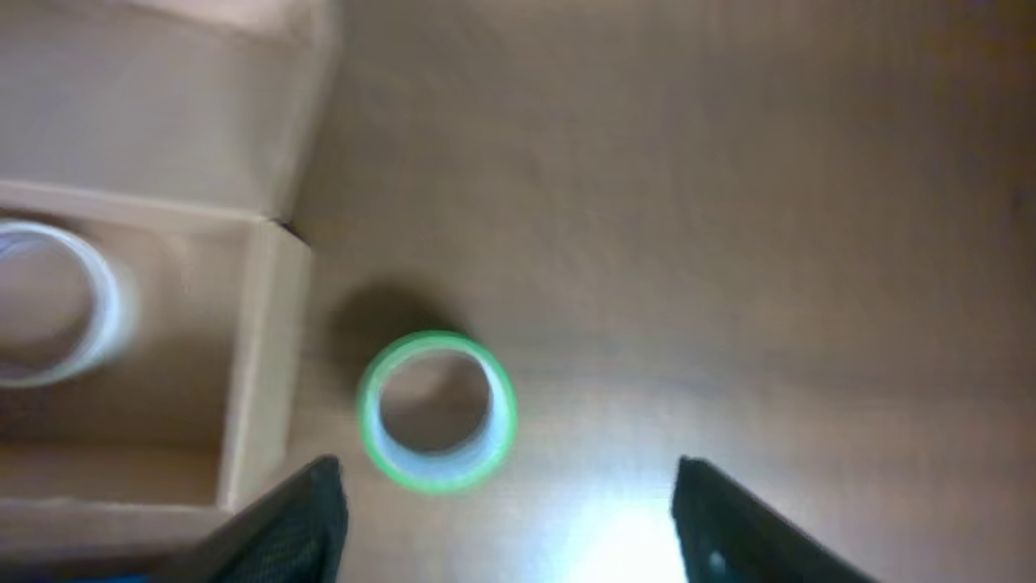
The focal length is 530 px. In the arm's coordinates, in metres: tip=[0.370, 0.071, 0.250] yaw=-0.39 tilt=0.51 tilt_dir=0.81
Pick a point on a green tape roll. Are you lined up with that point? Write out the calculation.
Green tape roll: pixel (441, 472)
Where the gripper would land: (437, 360)
Error right in the picture ≈ 0.002 m
Error up in the picture ≈ -0.067 m
Picture right, in the arm's axes = (cos(yaw), sin(yaw)) = (cos(-0.39), sin(-0.39)) = (0.925, -0.380)
Picture up, in the arm's axes = (-sin(yaw), cos(yaw)) = (0.380, 0.925)
Move = error right × picture right + error up × picture up = 0.002 × (0.925, -0.380) + (-0.067) × (0.380, 0.925) = (-0.024, -0.063) m
Goal = tip + move = (0.370, 0.071) + (-0.024, -0.063) = (0.346, 0.008) m
Length of the move = √((-0.024)² + (-0.063)²) = 0.067 m
Lined up (within 0.02 m)? 0.067 ≥ 0.02, so no
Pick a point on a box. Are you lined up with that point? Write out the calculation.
Box: pixel (159, 107)
Where the gripper would land: (437, 360)
Error right in the picture ≈ -0.137 m
Error up in the picture ≈ 0.128 m
Picture right, in the arm's axes = (cos(yaw), sin(yaw)) = (cos(-0.39), sin(-0.39)) = (0.925, -0.380)
Picture up, in the arm's axes = (-sin(yaw), cos(yaw)) = (0.380, 0.925)
Move = error right × picture right + error up × picture up = -0.137 × (0.925, -0.380) + 0.128 × (0.380, 0.925) = (-0.078, 0.170) m
Goal = tip + move = (0.370, 0.071) + (-0.078, 0.170) = (0.292, 0.241) m
Length of the move = √((-0.078)² + 0.170²) = 0.187 m
Lined up (within 0.02 m)? 0.187 ≥ 0.02, so no
